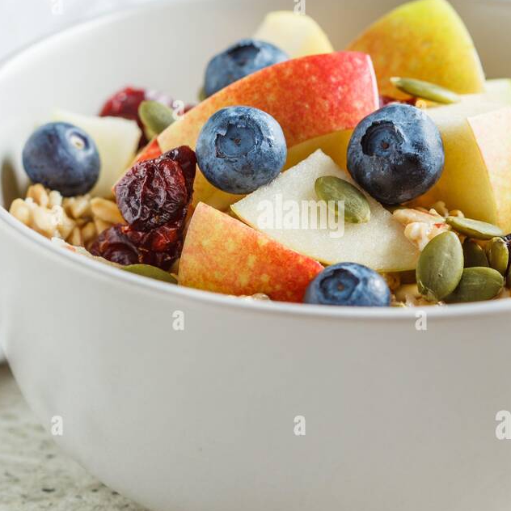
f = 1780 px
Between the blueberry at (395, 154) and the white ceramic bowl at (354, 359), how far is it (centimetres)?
Looks like 5.1 cm.
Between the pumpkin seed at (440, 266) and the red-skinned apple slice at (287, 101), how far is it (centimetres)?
Looks like 5.0 cm.
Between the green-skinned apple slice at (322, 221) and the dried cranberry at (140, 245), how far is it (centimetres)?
Looks like 3.4 cm.
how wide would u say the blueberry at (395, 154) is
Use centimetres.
Close to 1.7 cm.
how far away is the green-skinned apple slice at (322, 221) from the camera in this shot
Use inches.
It's roughly 12.5 in from the lens.
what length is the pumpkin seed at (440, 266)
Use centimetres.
1.2 cm, roughly.
